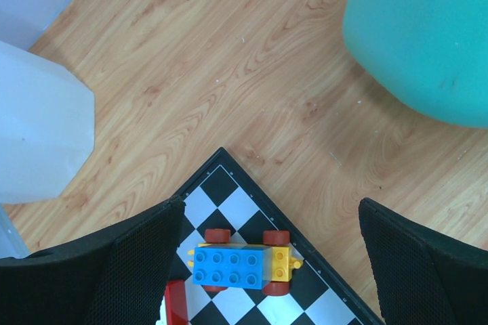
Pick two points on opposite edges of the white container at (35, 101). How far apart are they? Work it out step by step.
True span ≈ 19.4 cm
Edges: (36, 55), (36, 200)
Span in the image = 200 - 55 = 145 px
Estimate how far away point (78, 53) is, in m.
0.452
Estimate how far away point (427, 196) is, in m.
0.303
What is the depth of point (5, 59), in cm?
33.0
